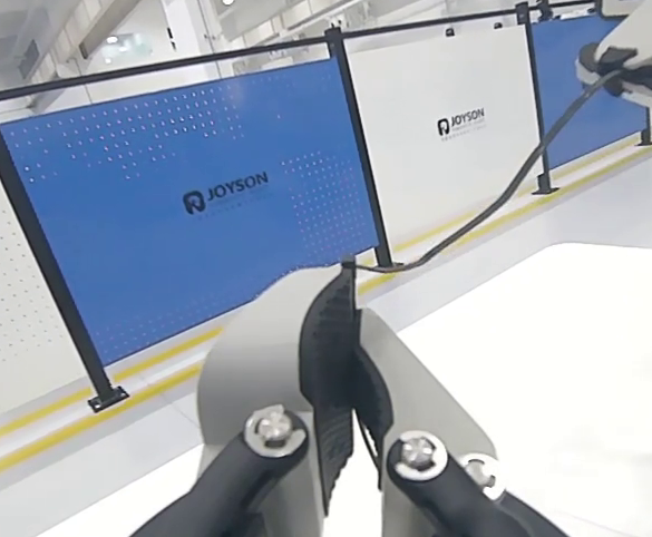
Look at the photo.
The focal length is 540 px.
Is point (415, 312) or point (398, 367) the nearer one?
Answer: point (398, 367)
Is point (157, 533) or point (330, 331) the nearer one?
Answer: point (157, 533)
How far does point (630, 240) lie from the point of view of this shot? (in metres)
Answer: 2.34 m
